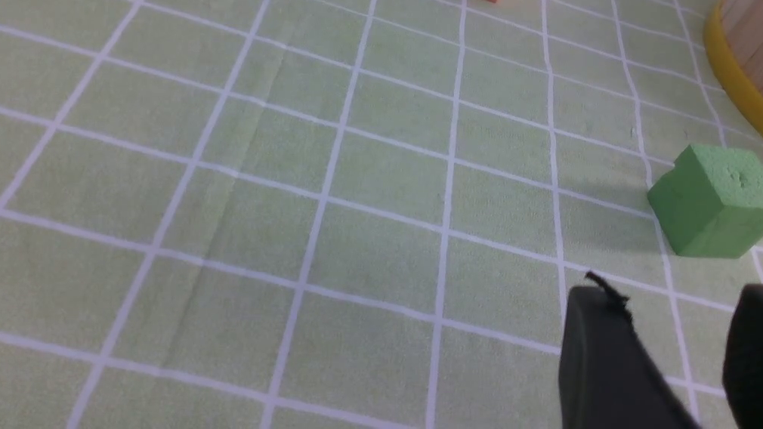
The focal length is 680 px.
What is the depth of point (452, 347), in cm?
22.6
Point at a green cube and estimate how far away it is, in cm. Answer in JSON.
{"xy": [716, 199], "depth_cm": 27.0}
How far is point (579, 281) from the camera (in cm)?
26.2
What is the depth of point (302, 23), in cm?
31.7
